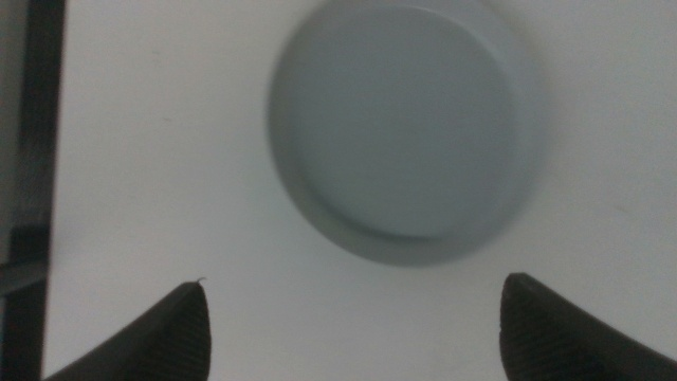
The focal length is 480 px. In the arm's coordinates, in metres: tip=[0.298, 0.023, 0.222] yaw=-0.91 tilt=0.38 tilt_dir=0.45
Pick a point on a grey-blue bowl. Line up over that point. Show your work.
Grey-blue bowl: at (402, 127)
Going straight down, the gripper lands at: (324, 233)
Error right in the image: about 0.056 m
Error up in the image: about 0.069 m
Image right, in the arm's axes = (cos(yaw), sin(yaw)) = (cos(-0.91), sin(-0.91)) = (0.614, -0.790)
Image up, in the arm's axes = (-sin(yaw), cos(yaw)) = (0.790, 0.614)
Move = error right * image right + error up * image up = 0.056 * (0.614, -0.790) + 0.069 * (0.790, 0.614) = (0.089, -0.002) m
New position = tip + move = (0.298, 0.023) + (0.089, -0.002) = (0.387, 0.021) m
Length of the move = sqrt(0.089^2 + (-0.002)^2) = 0.089 m
Already lined up (within 0.02 m)? 0.089 >= 0.02, so no
